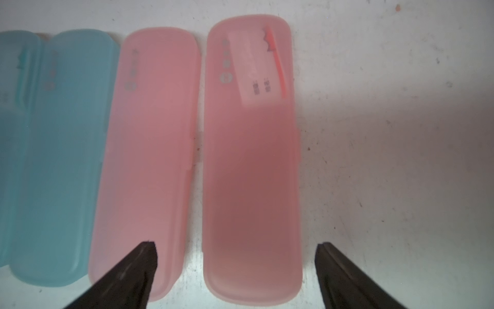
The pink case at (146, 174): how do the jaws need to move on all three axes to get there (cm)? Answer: 8.1 cm left, 0.6 cm up, 6.4 cm forward
